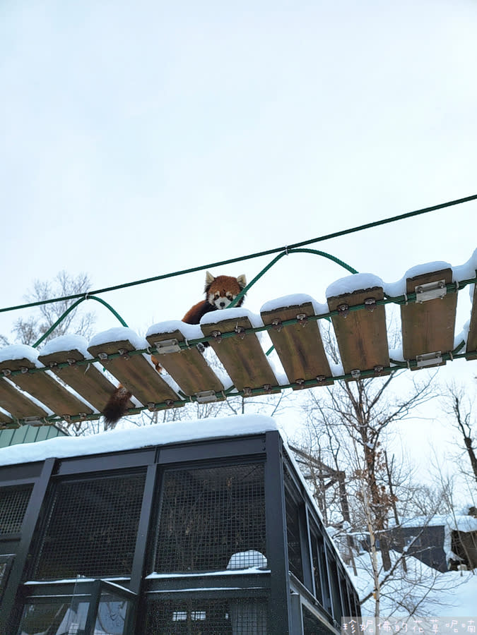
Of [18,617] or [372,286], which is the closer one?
[372,286]

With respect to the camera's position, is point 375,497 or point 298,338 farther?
point 375,497

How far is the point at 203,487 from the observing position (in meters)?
3.33

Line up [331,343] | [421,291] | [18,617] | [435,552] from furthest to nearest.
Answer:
1. [435,552]
2. [331,343]
3. [18,617]
4. [421,291]

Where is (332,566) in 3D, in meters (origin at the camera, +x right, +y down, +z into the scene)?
(1.51, 3.99, 6.38)

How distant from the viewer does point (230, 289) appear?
3992 mm

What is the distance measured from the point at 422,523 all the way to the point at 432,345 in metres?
18.0

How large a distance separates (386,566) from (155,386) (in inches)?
545

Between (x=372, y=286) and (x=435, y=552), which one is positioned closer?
(x=372, y=286)

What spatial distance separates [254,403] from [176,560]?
13035 mm

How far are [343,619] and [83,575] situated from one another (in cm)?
541

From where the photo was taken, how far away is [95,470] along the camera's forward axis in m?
3.50

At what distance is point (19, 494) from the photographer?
3631 mm

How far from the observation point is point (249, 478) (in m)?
3.21

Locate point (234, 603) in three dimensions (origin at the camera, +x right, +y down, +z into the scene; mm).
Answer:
(-29, 1950, 2707)

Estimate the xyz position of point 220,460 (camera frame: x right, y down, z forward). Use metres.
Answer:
(-0.14, 1.17, 3.26)

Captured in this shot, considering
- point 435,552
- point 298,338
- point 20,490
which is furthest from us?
point 435,552

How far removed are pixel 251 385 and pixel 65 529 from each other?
210 centimetres

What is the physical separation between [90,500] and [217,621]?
58.7 inches

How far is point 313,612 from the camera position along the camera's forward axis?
383 cm

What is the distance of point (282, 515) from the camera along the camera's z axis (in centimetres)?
288

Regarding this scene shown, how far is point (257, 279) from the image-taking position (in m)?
2.88

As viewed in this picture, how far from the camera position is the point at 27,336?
50.3ft
